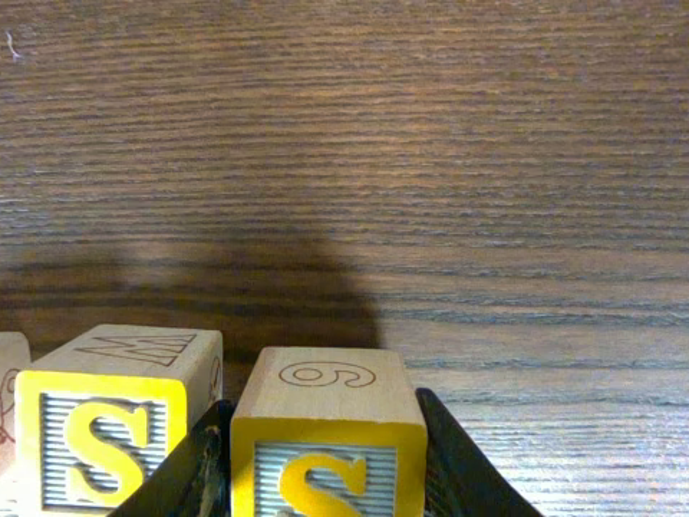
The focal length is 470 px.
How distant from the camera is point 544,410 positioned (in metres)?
0.113

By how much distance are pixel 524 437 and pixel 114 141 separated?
4.64 inches

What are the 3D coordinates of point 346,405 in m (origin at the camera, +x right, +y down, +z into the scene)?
(0.000, 0.024, 0.077)

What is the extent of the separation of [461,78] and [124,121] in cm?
7.6

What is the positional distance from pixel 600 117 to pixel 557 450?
0.255ft

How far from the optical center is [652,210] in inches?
4.29

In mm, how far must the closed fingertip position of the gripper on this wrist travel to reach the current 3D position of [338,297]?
29

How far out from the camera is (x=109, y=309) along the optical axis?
10.5cm

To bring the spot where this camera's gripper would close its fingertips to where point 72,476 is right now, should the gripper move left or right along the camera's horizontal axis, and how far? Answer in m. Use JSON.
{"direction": "left", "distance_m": 0.040}

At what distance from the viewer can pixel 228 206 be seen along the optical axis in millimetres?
104

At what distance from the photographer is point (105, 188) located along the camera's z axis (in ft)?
0.336

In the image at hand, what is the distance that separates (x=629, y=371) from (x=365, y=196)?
2.93 inches

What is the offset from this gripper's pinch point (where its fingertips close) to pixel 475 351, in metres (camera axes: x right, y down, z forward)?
(0.038, -0.012, 0.016)

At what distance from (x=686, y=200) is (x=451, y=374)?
66 mm

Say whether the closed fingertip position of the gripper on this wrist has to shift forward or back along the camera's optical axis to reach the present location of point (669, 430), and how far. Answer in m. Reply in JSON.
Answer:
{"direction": "forward", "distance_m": 0.020}

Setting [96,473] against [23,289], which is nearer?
[96,473]

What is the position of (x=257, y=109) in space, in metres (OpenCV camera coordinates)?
(-0.019, -0.033, 0.102)

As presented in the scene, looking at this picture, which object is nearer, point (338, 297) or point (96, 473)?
point (96, 473)

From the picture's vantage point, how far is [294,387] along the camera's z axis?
83 mm

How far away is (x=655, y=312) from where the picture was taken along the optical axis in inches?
4.40

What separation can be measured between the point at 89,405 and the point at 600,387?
0.361ft

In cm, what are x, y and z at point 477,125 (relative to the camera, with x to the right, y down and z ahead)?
(2.9, -2.9, 10.5)

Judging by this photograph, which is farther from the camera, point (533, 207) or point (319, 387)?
point (533, 207)

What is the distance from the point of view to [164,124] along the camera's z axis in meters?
0.102

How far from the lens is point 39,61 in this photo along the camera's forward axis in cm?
9.9
